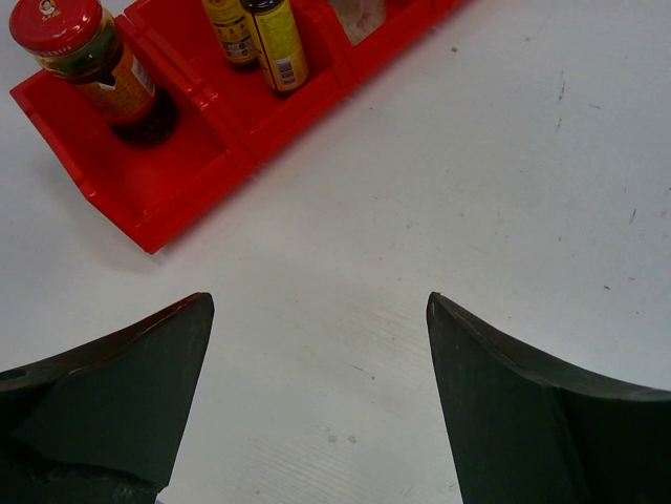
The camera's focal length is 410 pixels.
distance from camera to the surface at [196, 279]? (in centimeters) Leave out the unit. 36.5
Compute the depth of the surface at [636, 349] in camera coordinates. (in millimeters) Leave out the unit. 311
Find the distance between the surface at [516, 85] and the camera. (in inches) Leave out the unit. 15.5
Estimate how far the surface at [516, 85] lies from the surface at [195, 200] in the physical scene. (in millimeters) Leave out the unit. 320
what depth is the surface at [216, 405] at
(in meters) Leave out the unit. 0.330
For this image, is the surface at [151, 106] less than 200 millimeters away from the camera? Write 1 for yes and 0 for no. 0
